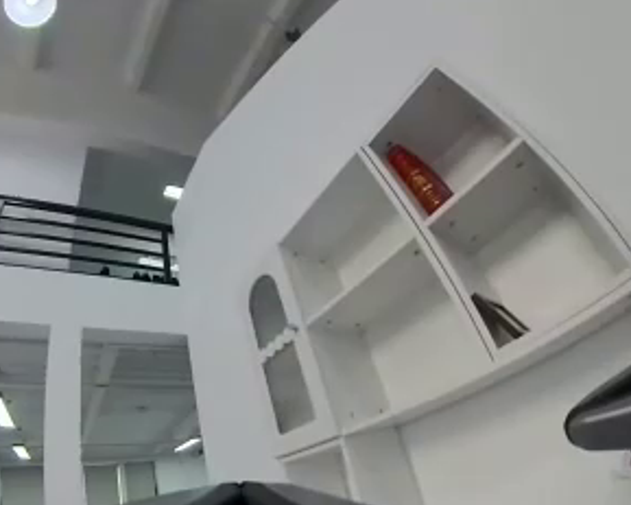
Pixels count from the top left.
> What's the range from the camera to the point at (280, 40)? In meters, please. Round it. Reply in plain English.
The camera is 4.3 meters from the point at (280, 40).
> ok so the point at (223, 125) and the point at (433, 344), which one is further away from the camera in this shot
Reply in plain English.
My answer is the point at (223, 125).
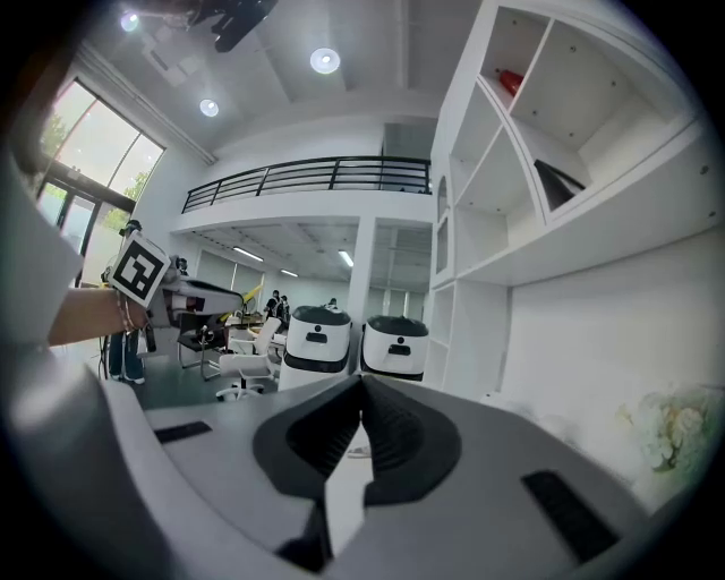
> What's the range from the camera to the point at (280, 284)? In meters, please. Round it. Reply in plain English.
The camera is 5.8 meters from the point at (280, 284).
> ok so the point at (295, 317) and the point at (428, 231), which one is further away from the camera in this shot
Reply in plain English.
My answer is the point at (428, 231).
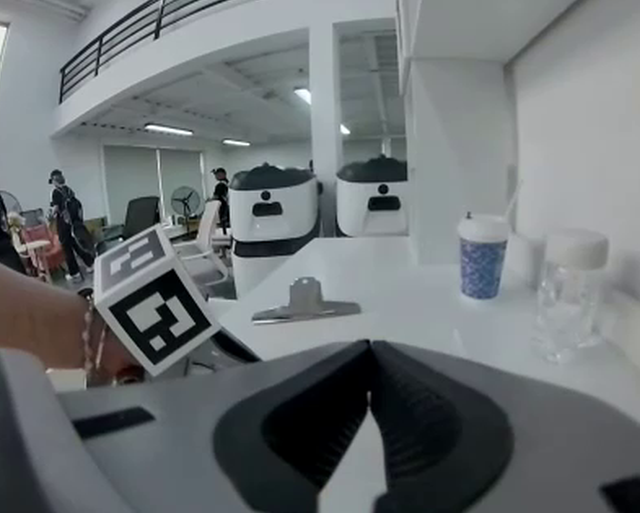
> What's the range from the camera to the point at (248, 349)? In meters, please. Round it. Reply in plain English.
The camera is 0.3 meters from the point at (248, 349).
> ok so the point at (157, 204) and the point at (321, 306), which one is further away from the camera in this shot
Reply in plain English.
My answer is the point at (157, 204).
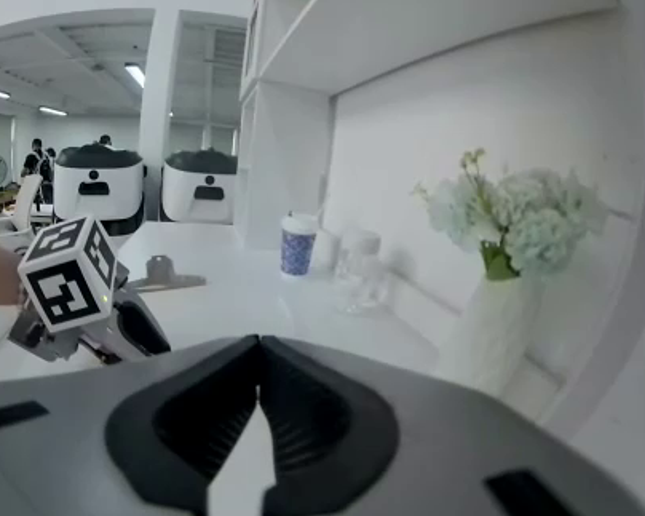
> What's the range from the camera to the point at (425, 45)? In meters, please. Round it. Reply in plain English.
The camera is 0.3 meters from the point at (425, 45).
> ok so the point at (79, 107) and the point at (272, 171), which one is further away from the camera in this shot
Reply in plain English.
My answer is the point at (79, 107).
